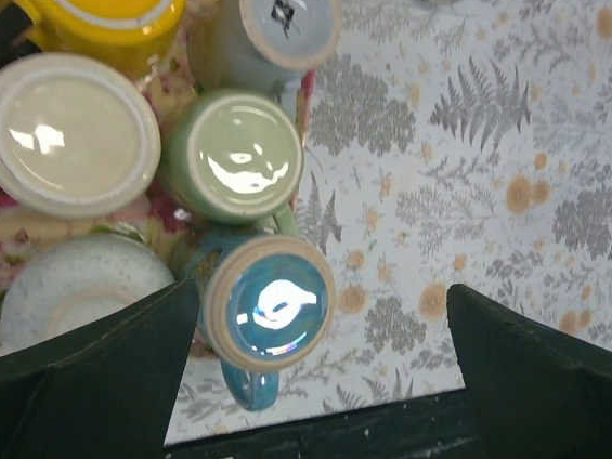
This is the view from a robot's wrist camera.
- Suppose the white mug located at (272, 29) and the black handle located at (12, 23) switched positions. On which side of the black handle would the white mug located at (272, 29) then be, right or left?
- Left.
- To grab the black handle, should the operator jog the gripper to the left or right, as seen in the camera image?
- Left.
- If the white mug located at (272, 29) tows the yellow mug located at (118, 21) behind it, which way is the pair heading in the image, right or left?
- Right.
